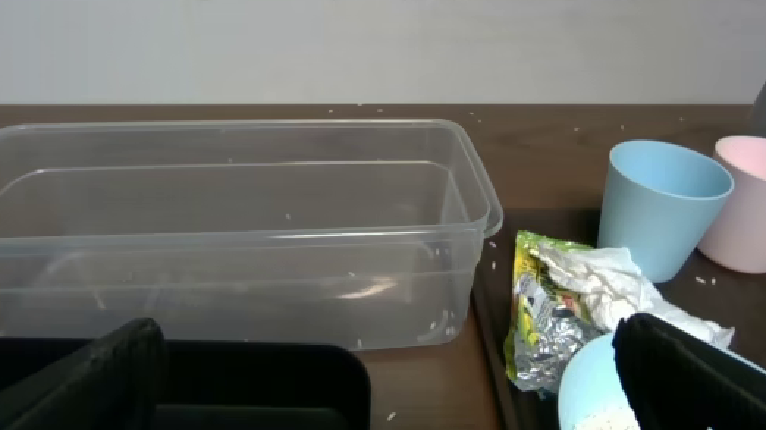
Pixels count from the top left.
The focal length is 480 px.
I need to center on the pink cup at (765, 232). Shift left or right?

Looks like right.

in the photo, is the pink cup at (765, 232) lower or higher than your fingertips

The pink cup at (765, 232) is higher in the photo.

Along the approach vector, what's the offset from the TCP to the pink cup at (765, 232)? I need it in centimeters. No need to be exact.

That'd be 20 cm.

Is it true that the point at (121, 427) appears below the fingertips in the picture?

Yes.

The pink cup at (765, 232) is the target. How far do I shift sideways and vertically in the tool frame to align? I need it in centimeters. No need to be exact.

It's 25 cm right and 11 cm down in the gripper's frame.

